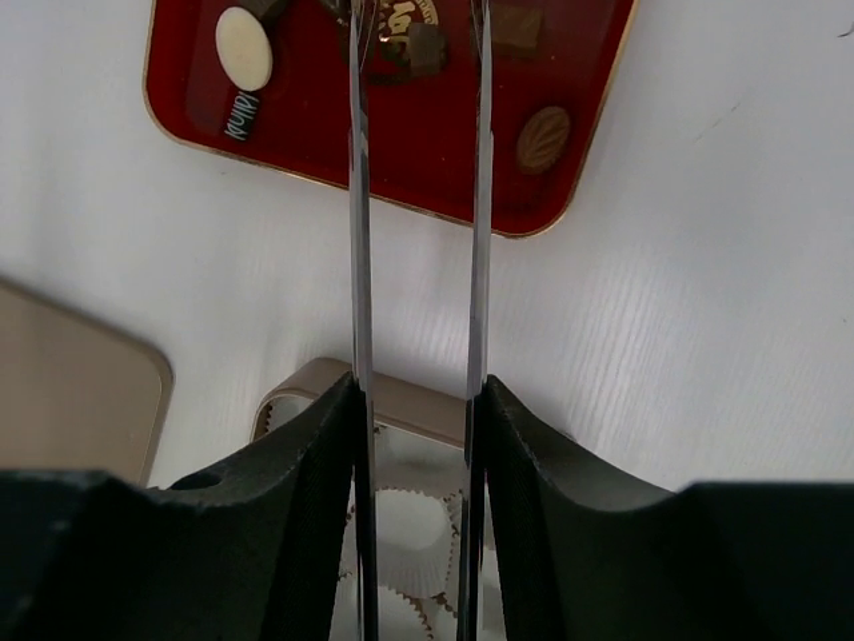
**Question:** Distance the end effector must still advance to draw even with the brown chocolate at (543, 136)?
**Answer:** 156 mm

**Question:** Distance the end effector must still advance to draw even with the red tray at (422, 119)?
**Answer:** 182 mm

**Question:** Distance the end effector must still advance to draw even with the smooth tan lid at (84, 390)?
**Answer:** 104 mm

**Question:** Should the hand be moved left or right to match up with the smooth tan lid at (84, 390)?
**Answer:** left

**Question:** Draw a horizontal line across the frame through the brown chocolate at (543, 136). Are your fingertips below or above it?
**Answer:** below

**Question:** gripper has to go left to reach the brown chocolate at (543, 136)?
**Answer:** no

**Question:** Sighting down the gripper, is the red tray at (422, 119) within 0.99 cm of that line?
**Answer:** no

